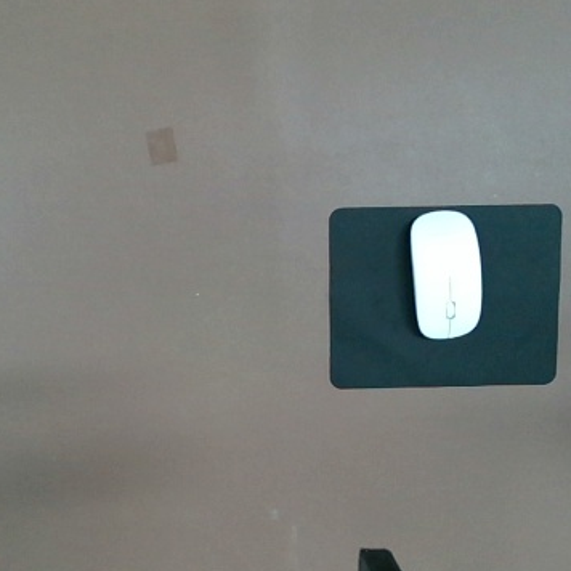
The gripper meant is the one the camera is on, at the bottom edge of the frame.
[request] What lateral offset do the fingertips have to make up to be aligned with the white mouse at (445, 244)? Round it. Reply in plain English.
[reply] In the left-right direction, the white mouse at (445, 244) is displaced from the claw by 21cm right.
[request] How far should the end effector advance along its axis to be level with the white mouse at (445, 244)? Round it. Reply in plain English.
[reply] The gripper's remaining advance to be level with the white mouse at (445, 244) is 39cm.
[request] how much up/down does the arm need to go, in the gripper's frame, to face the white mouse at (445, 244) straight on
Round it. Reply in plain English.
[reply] In tool coordinates, the vertical delta from the gripper's pointing axis to the white mouse at (445, 244) is 10cm up.
